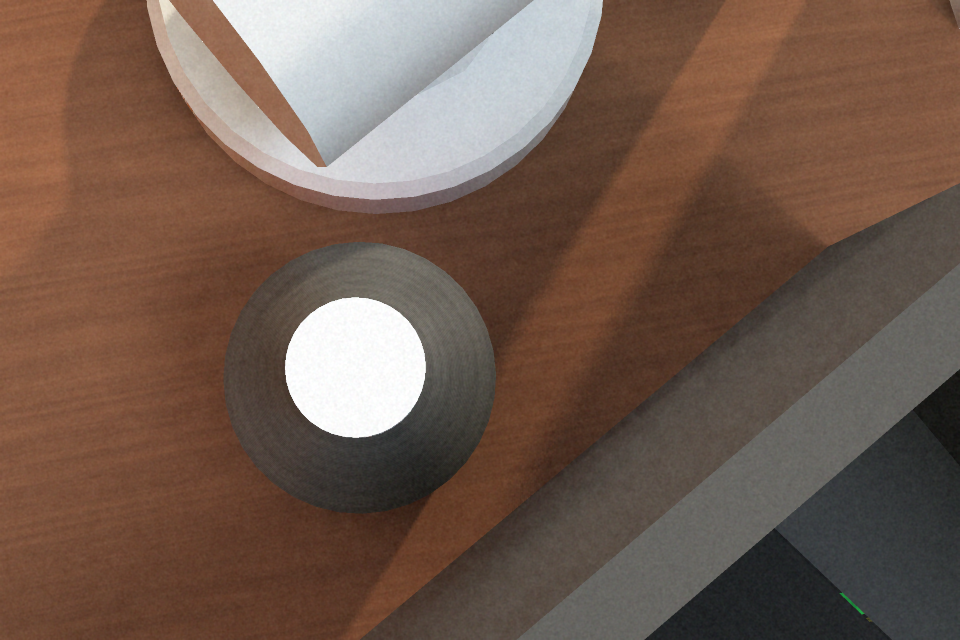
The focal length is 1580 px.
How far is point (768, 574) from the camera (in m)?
0.430
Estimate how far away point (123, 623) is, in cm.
46.7
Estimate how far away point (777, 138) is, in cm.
49.0
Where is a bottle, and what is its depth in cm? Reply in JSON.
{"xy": [359, 377], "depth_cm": 33.8}
